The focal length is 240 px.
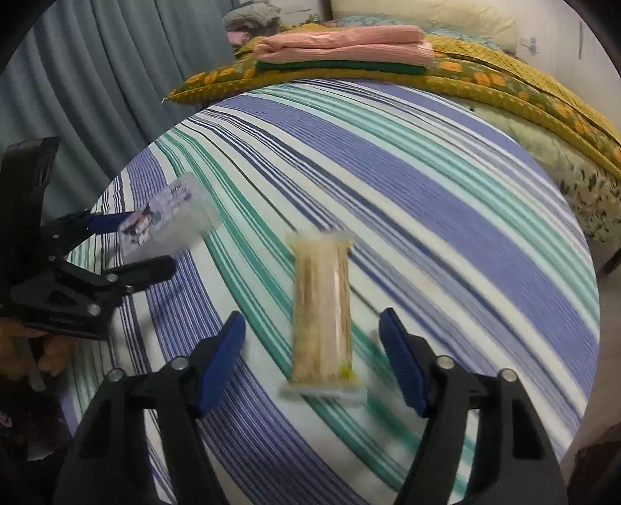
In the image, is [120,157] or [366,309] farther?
[120,157]

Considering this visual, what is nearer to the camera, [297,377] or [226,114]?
[297,377]

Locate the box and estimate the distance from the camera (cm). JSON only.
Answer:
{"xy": [167, 225], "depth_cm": 15.6}

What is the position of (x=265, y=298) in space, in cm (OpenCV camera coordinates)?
(-2.9, 2.7, 14.9)

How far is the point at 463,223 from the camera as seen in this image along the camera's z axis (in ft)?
0.521

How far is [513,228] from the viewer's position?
0.149m

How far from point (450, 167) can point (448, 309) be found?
0.486 ft

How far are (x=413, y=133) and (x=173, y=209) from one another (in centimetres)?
25.9

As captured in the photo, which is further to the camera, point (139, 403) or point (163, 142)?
point (163, 142)

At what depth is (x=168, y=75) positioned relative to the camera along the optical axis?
0.986 m

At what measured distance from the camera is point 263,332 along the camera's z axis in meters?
0.137

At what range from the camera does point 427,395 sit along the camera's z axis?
6.1cm

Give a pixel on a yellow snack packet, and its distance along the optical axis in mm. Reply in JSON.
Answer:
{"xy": [321, 310], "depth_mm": 112}

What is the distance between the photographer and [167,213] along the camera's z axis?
0.527 ft

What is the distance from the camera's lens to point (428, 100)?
287 mm

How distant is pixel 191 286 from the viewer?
0.160m

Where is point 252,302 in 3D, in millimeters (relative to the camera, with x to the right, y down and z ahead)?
(-37, 29, 148)

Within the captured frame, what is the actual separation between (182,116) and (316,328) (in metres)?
1.731

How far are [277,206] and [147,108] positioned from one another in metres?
1.437
